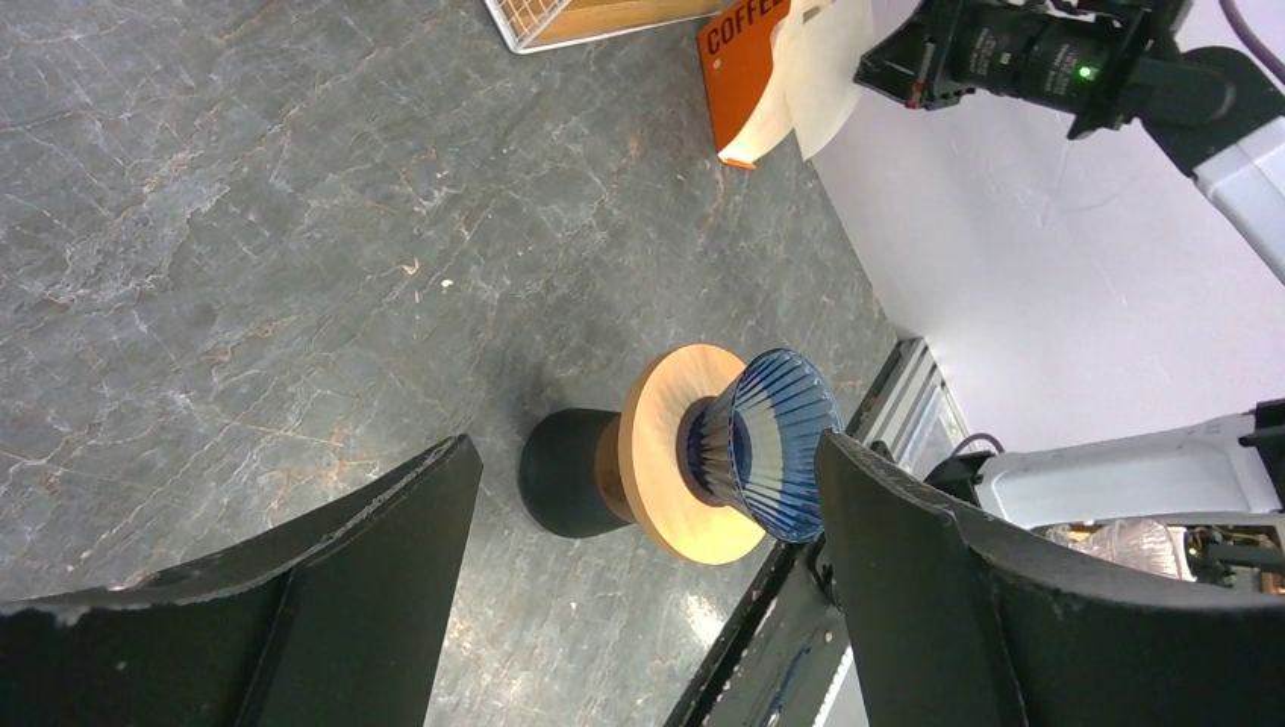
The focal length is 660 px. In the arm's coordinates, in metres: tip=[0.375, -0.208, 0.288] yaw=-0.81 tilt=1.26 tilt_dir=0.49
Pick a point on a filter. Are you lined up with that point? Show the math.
Filter: pixel (756, 430)
Where the gripper would land, going straight down: (319, 509)
Error right in the image ≈ 0.190 m
Error up in the image ≈ 0.044 m
Image right, in the arm's axes = (cos(yaw), sin(yaw)) = (cos(-0.81), sin(-0.81)) = (0.689, -0.724)
Image up, in the arm's axes = (-sin(yaw), cos(yaw)) = (0.724, 0.689)
Move = error right * image right + error up * image up = 0.190 * (0.689, -0.724) + 0.044 * (0.724, 0.689) = (0.163, -0.107) m
New position = tip + move = (0.375, -0.208) + (0.163, -0.107) = (0.538, -0.315) m
Distance to move = sqrt(0.163^2 + (-0.107)^2) = 0.195 m
Lined up (within 0.02 m)? 0.195 >= 0.02, so no
